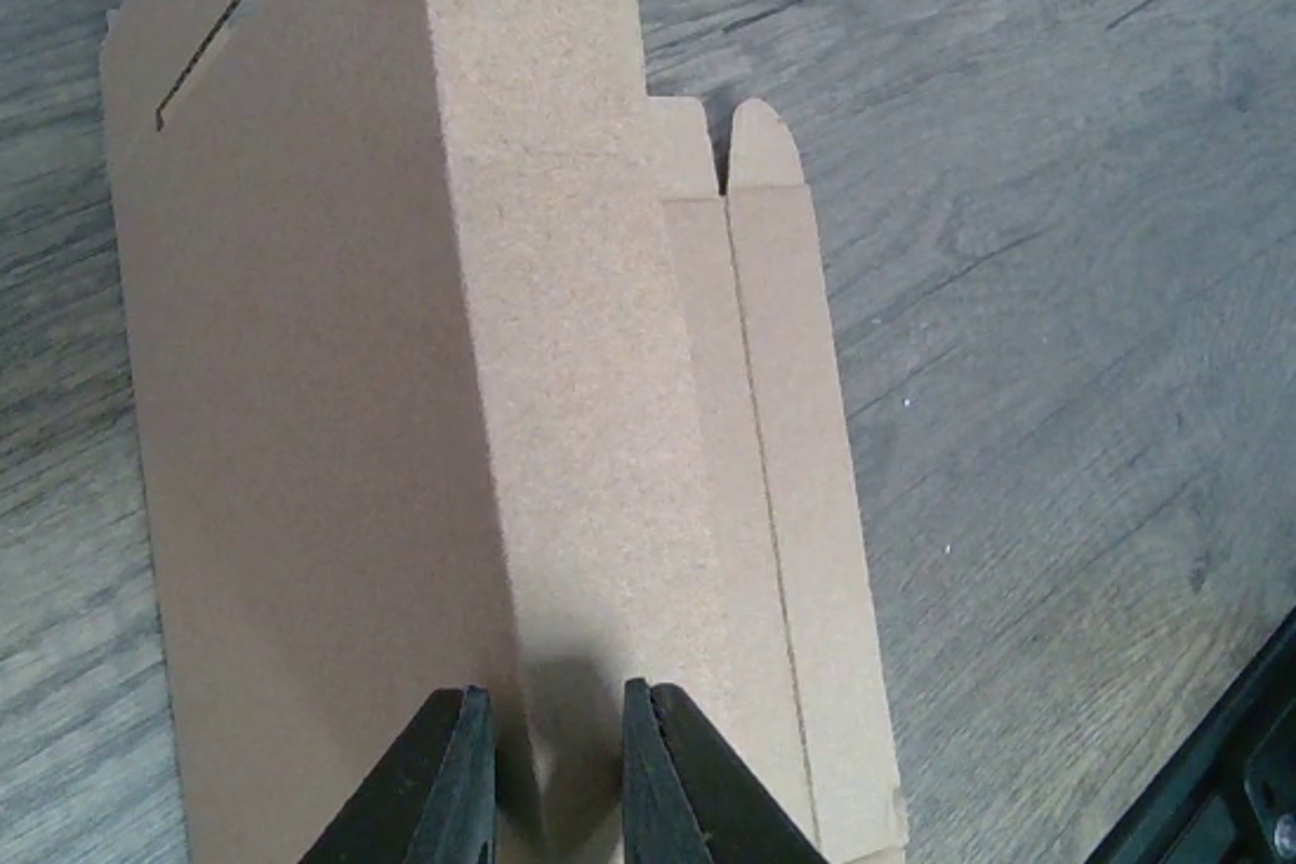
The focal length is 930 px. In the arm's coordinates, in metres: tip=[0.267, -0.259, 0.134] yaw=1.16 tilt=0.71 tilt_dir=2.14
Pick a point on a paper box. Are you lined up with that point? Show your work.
Paper box: at (444, 314)
Spot straight below the gripper: (557, 742)
Error right in the image ≈ -0.013 m
Error up in the image ≈ 0.043 m
Image right, in the arm's axes = (cos(yaw), sin(yaw)) = (cos(1.16), sin(1.16)) = (0.399, 0.917)
Image up, in the arm's axes = (-sin(yaw), cos(yaw)) = (-0.917, 0.399)
Move = error right · image right + error up · image up = -0.013 · (0.399, 0.917) + 0.043 · (-0.917, 0.399) = (-0.045, 0.005) m
New position = tip + move = (0.267, -0.259) + (-0.045, 0.005) = (0.222, -0.254) m
Length of the move = √((-0.045)² + 0.005²) = 0.045 m
Lined up (within 0.02 m)? 0.045 ≥ 0.02, so no
